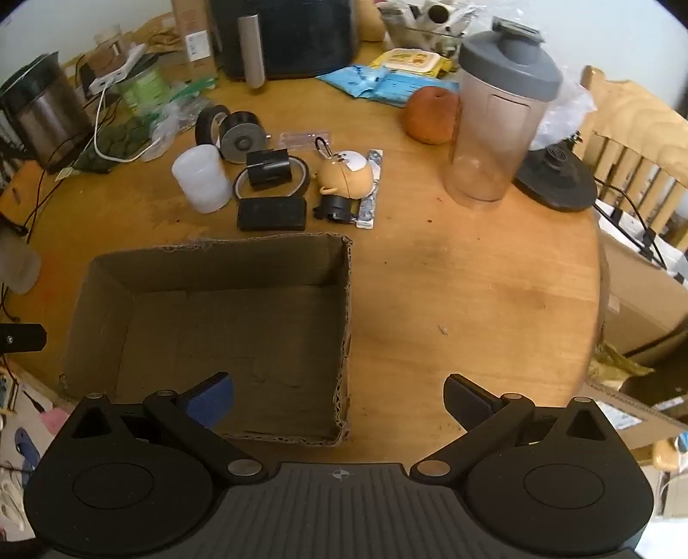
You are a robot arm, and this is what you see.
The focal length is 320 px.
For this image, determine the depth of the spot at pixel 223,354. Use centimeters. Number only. 23.8
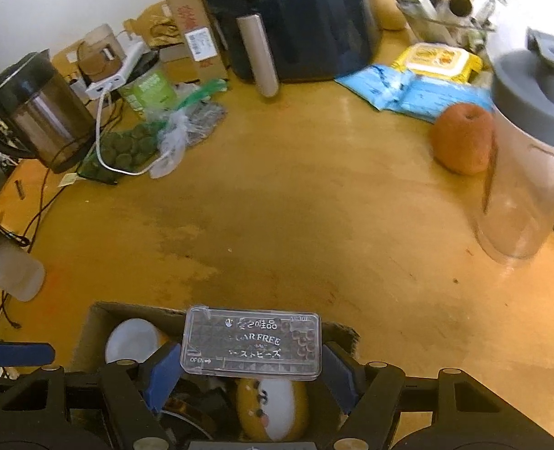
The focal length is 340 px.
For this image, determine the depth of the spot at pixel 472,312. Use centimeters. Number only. 25.2
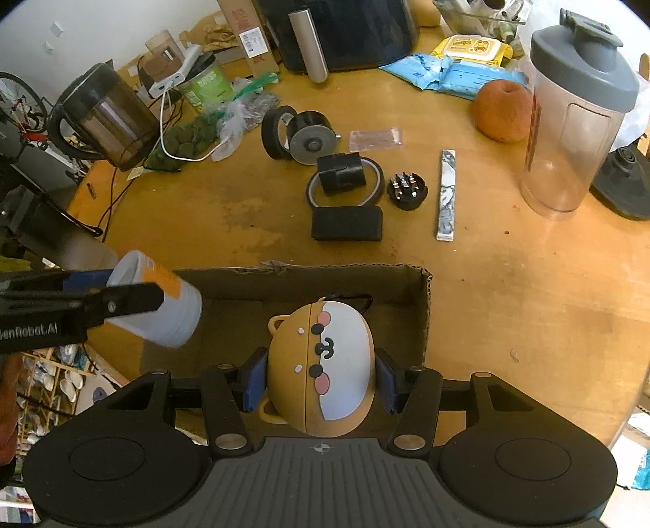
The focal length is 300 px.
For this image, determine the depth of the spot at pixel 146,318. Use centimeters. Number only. 17.1
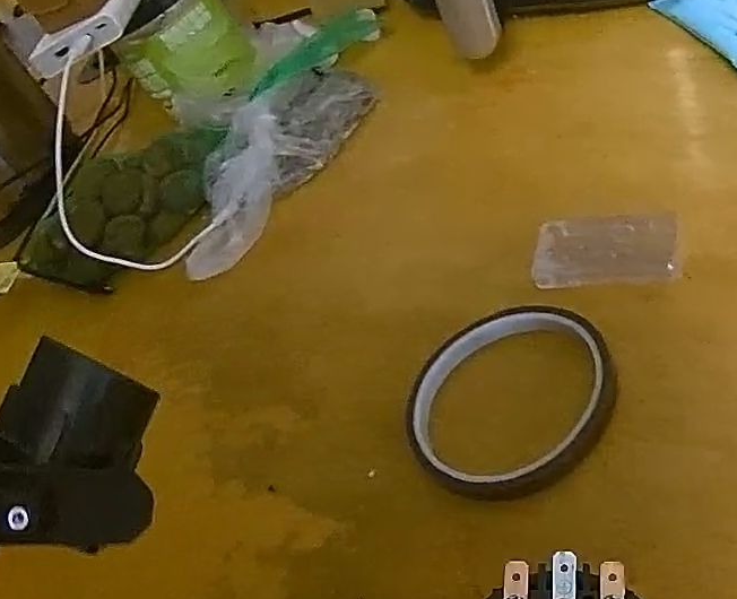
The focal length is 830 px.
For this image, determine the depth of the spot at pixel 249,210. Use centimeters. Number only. 52.2
